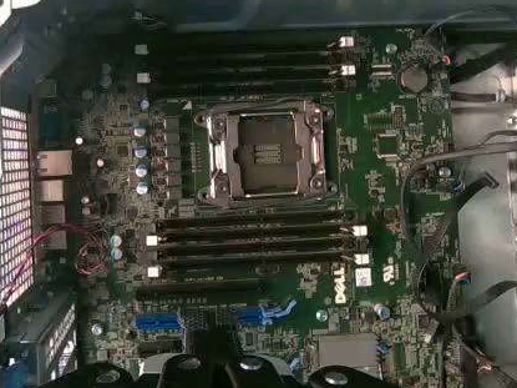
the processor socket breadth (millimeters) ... 82
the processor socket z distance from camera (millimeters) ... 360
